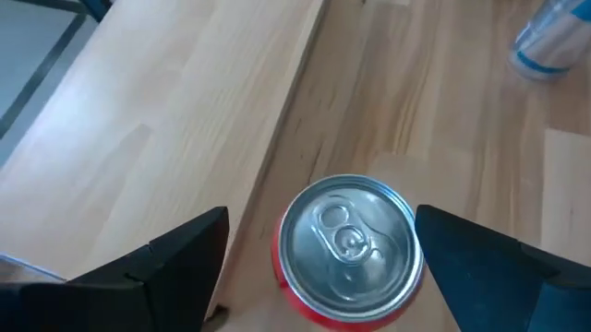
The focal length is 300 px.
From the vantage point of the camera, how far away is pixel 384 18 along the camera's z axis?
1.015 feet

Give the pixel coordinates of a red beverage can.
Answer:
(349, 242)

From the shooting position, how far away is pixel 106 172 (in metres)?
0.22

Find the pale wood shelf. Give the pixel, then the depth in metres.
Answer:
[158,120], 0.235 metres

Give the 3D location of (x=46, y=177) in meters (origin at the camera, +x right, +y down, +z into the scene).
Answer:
(-0.191, 0.007, 0.225)

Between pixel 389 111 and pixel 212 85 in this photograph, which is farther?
pixel 389 111

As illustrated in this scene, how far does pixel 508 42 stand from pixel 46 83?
6.030 feet

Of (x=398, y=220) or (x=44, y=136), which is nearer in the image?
(x=398, y=220)

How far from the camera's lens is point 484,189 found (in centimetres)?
23.7

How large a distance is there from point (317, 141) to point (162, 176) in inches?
5.11

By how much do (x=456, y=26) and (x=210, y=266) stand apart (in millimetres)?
328

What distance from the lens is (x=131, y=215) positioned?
20.9cm

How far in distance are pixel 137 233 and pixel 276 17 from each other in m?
0.21

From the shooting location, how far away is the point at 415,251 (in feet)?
0.36

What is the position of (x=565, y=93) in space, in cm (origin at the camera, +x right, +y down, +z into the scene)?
(23.5, -6.6, 26.0)

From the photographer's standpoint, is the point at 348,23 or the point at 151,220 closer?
the point at 151,220

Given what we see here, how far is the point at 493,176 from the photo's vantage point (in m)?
0.24

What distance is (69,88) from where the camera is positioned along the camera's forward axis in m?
0.26

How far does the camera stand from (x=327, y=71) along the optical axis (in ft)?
0.96
